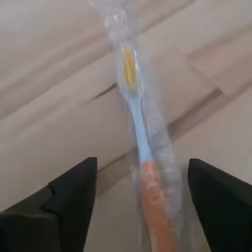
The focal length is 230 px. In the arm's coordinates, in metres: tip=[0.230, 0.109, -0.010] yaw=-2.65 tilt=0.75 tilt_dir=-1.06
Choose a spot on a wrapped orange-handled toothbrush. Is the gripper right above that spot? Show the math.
Wrapped orange-handled toothbrush: pixel (142, 151)
Going straight down, the gripper lands at: (141, 171)
Gap right in the picture ≈ 0.001 m
Gap up in the picture ≈ 0.010 m
Picture right, in the arm's axes = (cos(yaw), sin(yaw)) = (cos(-2.65), sin(-2.65)) = (-0.882, -0.472)
Picture up, in the arm's axes = (-sin(yaw), cos(yaw)) = (0.472, -0.882)
Move = gap right × picture right + gap up × picture up = 0.001 × (-0.882, -0.472) + 0.010 × (0.472, -0.882) = (0.004, -0.009) m
New position = tip + move = (0.230, 0.109) + (0.004, -0.009) = (0.234, 0.100) m
Length of the move = √(0.004² + (-0.009)²) = 0.010 m
Lined up (within 0.02 m)? 0.010 < 0.02, so yes
